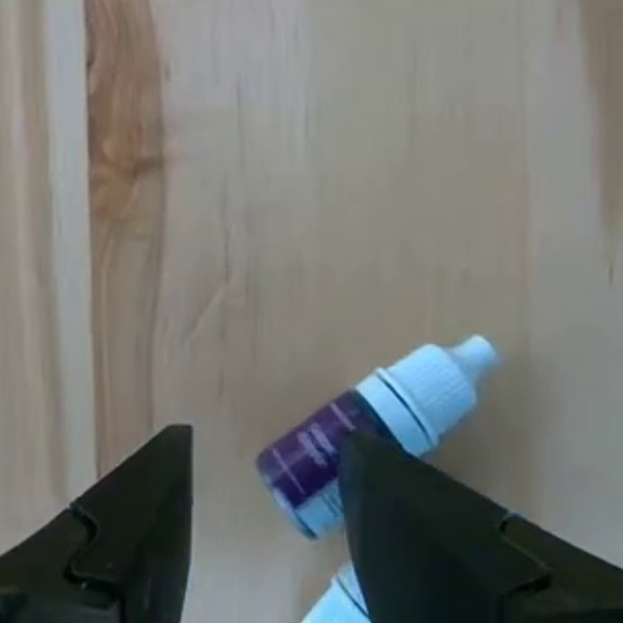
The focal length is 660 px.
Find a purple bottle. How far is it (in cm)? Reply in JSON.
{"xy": [410, 402], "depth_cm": 11.7}
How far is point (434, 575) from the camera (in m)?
0.073
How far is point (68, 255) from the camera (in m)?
0.134
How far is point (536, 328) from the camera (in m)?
0.132
